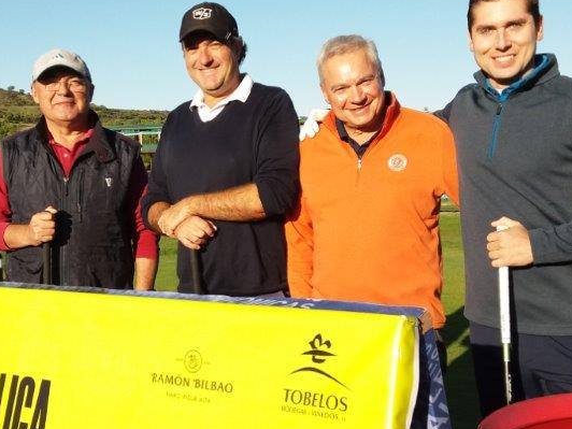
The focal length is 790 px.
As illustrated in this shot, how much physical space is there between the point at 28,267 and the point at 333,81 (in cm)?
191

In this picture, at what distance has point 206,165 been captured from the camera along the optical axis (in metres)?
3.53

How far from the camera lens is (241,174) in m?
3.49

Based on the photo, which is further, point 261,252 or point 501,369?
point 261,252

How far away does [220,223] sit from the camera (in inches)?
137

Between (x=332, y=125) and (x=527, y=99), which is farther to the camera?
(x=332, y=125)

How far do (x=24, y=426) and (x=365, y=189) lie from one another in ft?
4.86

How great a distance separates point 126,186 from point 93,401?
1.75 metres

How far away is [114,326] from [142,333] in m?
0.12

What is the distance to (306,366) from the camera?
6.85 feet

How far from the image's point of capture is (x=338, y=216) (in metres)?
3.06

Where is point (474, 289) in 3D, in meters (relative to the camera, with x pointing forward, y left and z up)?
(2.85, -0.68, -0.27)

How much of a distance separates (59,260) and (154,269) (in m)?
0.52

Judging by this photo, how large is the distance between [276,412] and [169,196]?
1.84 m

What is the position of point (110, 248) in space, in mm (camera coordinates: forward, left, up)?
(3990, 893, -175)

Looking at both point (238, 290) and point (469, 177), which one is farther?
point (238, 290)

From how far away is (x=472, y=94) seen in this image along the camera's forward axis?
9.73ft

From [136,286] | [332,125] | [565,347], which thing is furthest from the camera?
[136,286]

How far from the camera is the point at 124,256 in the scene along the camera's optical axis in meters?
4.08

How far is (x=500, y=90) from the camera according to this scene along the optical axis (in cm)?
278

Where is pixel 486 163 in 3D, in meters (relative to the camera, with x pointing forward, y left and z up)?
(2.75, -0.69, 0.17)

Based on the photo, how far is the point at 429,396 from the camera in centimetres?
211

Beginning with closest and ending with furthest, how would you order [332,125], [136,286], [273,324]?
[273,324] → [332,125] → [136,286]
